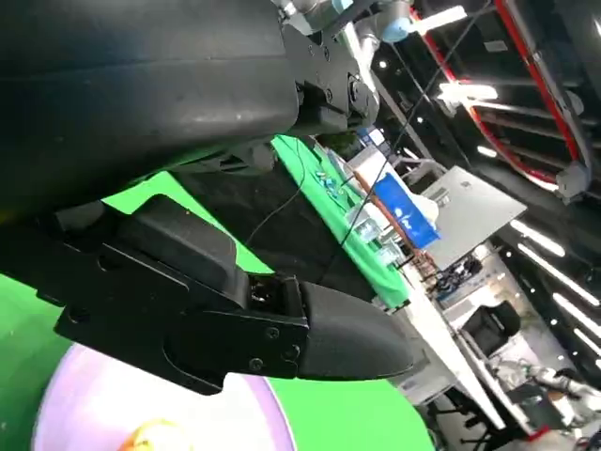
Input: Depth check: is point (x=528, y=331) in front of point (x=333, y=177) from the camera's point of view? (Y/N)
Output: N.
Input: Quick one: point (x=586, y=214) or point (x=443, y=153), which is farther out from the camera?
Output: point (x=443, y=153)
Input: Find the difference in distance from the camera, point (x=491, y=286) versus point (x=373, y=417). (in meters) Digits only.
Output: 5.04
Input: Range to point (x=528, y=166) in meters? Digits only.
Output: 5.74
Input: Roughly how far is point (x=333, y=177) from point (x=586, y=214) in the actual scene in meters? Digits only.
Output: 4.79
